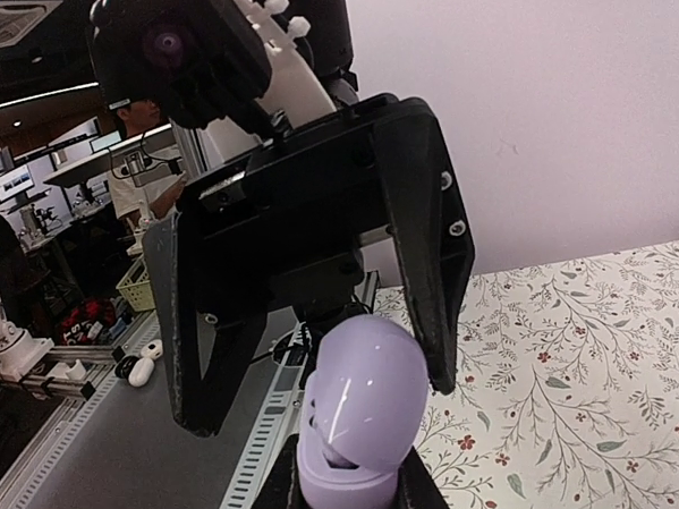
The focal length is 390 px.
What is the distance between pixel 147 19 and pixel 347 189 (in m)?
0.09

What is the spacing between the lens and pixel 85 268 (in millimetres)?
3240

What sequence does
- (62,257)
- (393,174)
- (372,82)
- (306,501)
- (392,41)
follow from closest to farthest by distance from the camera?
1. (306,501)
2. (393,174)
3. (392,41)
4. (372,82)
5. (62,257)

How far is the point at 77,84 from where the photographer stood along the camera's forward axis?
3.77m

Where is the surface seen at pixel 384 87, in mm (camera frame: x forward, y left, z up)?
(608, -76, 281)

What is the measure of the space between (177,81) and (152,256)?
6.5 centimetres

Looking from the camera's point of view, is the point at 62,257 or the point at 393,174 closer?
the point at 393,174

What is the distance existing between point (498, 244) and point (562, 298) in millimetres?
190

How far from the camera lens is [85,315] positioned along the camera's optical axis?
1179 mm

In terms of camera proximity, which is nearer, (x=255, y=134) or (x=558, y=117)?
(x=255, y=134)

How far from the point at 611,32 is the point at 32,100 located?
522.1cm

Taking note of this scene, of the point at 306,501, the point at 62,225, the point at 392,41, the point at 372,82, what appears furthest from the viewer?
the point at 62,225

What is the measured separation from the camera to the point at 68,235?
122.38 inches

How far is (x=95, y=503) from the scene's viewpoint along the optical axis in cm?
36.8

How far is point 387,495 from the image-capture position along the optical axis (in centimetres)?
6.5

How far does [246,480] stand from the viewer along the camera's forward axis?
0.39 meters

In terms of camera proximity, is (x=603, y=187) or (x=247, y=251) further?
(x=603, y=187)

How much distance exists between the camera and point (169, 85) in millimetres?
98

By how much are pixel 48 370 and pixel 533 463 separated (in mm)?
922

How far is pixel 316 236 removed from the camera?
0.16 meters

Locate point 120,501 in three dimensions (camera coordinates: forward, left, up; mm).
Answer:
(371, 282, -317)

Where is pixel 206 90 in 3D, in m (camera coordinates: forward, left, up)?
(0.103, 0.039, 0.049)

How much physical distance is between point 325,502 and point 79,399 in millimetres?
754
